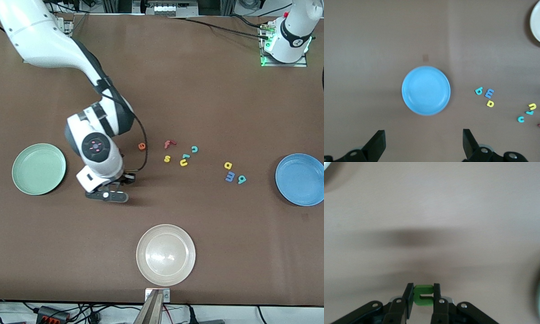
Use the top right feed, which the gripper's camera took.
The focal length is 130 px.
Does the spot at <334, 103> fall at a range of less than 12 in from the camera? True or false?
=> False.
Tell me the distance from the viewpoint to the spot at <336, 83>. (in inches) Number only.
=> 22.7
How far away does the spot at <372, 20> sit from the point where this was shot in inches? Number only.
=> 21.4
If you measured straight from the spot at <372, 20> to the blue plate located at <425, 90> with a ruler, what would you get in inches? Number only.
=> 14.6
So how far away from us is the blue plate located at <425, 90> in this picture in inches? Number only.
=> 21.6
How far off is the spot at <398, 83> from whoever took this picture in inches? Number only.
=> 22.0
